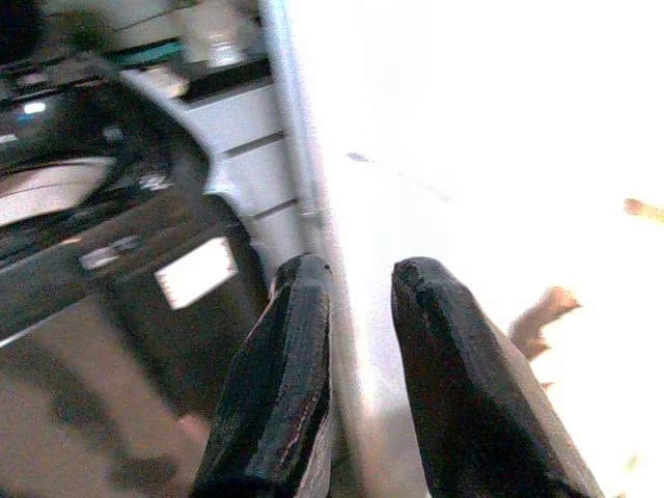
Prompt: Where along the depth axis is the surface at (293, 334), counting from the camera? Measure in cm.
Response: Approximately 6.9 cm.

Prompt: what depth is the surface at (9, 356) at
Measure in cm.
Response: Its depth is about 31.7 cm.

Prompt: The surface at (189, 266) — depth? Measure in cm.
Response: It's roughly 37.9 cm from the lens.

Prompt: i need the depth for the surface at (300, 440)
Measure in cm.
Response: Roughly 5.6 cm.

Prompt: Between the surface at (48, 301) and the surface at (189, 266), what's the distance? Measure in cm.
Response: Straight line: 10.9 cm.

